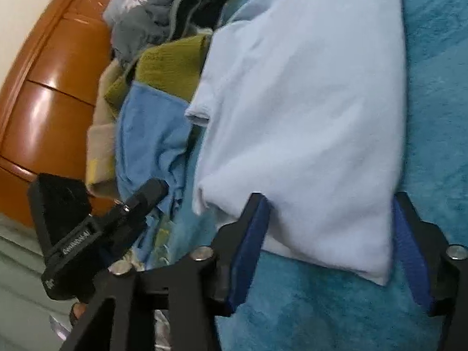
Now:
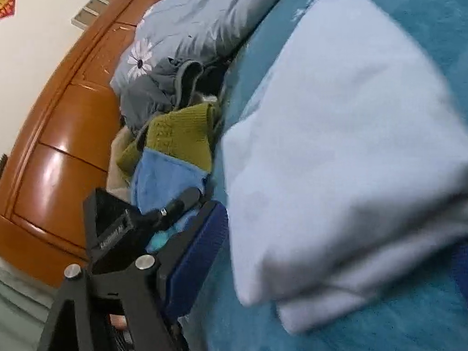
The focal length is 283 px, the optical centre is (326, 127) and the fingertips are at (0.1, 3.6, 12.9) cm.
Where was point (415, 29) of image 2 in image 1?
out of view
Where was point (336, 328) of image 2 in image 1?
[324, 293]
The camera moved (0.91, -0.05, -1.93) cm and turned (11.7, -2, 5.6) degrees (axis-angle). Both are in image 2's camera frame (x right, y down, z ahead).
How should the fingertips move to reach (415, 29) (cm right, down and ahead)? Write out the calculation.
Same point in image 1: out of view, so can't triangulate
Depth by eye ≈ 17.9 cm
Right of the camera ≈ 6.1 cm
Down from the camera ≈ -6.8 cm
Offset = (right, down, depth) - fingertips = (6.1, -6.8, 17.9) - (0.1, 3.6, 12.9) = (6.0, -10.4, 5.0) cm
Would closing now pinch that exact spot? no
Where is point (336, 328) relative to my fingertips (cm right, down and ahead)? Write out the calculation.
Same point in image 1: (324, 293)
Lens distortion: too large to triangulate
Depth by eye ≈ 12.5 cm
Right of the camera ≈ 0.5 cm
Down from the camera ≈ 10.9 cm
Offset = (right, down, depth) - fingertips = (0.5, 10.9, 12.5) - (0.1, 3.6, 12.9) = (0.4, 7.3, -0.4) cm
Would closing now pinch that exact spot? no
